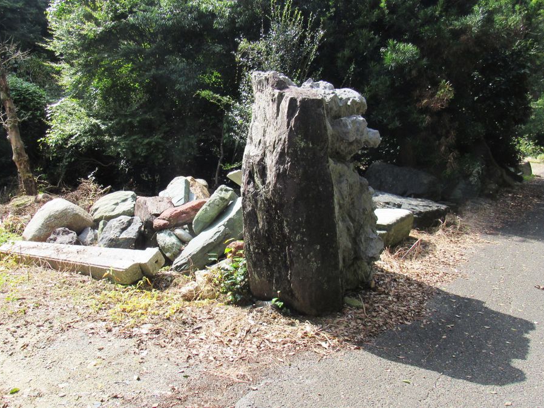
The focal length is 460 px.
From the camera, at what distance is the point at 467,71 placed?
9.84 meters

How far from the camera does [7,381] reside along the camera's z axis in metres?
3.42

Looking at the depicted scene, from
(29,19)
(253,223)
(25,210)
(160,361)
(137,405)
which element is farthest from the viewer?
(29,19)

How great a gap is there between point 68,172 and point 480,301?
970 centimetres

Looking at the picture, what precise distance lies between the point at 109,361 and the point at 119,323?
0.69 m

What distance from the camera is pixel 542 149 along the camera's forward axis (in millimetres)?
25022

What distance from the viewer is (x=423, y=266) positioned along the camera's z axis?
20.9 feet

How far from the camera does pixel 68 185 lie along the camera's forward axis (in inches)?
435

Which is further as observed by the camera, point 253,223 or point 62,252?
point 62,252

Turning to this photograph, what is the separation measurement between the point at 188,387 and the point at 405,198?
6.26 m

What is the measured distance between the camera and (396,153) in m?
10.9

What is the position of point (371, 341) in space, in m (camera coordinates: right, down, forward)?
(0.91, 1.25, 4.21)

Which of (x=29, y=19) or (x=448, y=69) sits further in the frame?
(x=29, y=19)

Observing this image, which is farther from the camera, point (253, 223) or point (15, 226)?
point (15, 226)

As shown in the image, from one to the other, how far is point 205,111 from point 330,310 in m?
7.05

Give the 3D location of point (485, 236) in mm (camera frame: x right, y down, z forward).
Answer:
(3695, 572, 8056)

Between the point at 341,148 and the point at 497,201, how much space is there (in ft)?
24.0

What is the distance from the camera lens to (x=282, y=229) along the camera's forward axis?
4.40 m

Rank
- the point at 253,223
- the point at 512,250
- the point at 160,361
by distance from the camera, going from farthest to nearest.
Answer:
the point at 512,250 > the point at 253,223 > the point at 160,361

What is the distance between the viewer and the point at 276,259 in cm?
453

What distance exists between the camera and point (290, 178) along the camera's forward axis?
168 inches

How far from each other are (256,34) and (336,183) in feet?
19.8

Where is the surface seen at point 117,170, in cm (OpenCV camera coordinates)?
(-377, -82, 1100)
